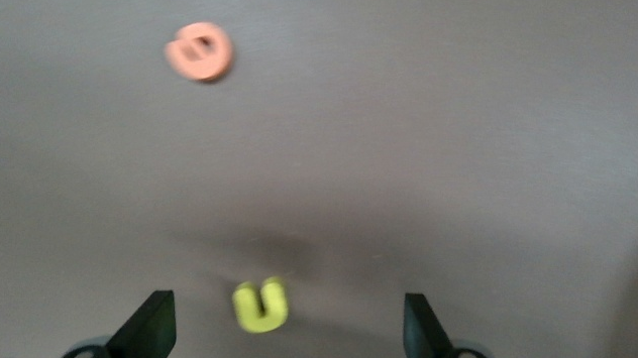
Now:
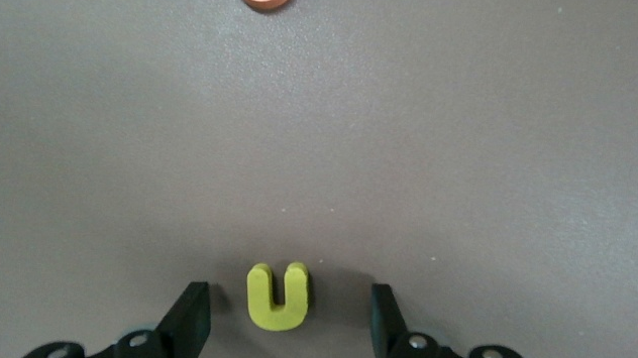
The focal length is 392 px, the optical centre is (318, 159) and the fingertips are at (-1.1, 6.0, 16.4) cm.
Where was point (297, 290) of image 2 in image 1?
[274, 299]
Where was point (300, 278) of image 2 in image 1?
[277, 290]
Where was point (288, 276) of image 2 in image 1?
[267, 290]
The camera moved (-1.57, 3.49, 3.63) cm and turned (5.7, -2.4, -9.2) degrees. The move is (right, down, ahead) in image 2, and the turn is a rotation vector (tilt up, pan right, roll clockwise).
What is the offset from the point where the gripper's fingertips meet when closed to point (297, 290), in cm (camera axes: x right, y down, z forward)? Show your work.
In image 1: (274, 299)
Lens distortion: small
Without the rotation = (274, 299) rotated by (-5.7, 2.4, 9.2) degrees = (263, 336)
Parallax in y = 336 − 290 = 46 px
Pixels from centre = 336 − 159 = 177 px
Depth = (focal length × move down − pixels from centre × move ahead) ÷ parallax = (392 × 3.49 − 177 × 3.63) ÷ 46 = (1368.08 − 642.51) ÷ 46 = 725.57 ÷ 46 = 15.8 cm
Right of the camera = (x − centre x) × depth ÷ focal length = (297 − 318) × 15.8 ÷ 392 = -0.8 cm
Down from the camera = (y − centre y) × depth ÷ focal length = (290 − 159) × 15.8 ÷ 392 = 5.3 cm
Offset = (right, down, depth) − fingertips = (-0.8, 5.3, 15.8) − (-1.1, 6.0, 16.4) = (0.3, -0.7, -0.6) cm
Would closing now pinch that exact spot? yes
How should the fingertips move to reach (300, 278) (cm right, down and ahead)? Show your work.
In image 1: (277, 290)
Lens distortion: small
Without the rotation = (277, 290) rotated by (-5.7, 2.4, 9.2) degrees = (268, 327)
Parallax in y = 327 − 278 = 49 px
Pixels from centre = 327 − 159 = 168 px
Depth = (focal length × move down − pixels from centre × move ahead) ÷ parallax = (392 × 3.49 − 168 × 3.63) ÷ 49 = (1368.08 − 609.84) ÷ 49 = 758.24 ÷ 49 = 15.5 cm
Right of the camera = (x − centre x) × depth ÷ focal length = (300 − 318) × 15.5 ÷ 392 = -0.7 cm
Down from the camera = (y − centre y) × depth ÷ focal length = (278 − 159) × 15.5 ÷ 392 = 4.7 cm
Offset = (right, down, depth) − fingertips = (-0.7, 4.7, 15.5) − (-1.1, 6.0, 16.4) = (0.4, -1.3, -0.9) cm
Would closing now pinch that exact spot? maybe
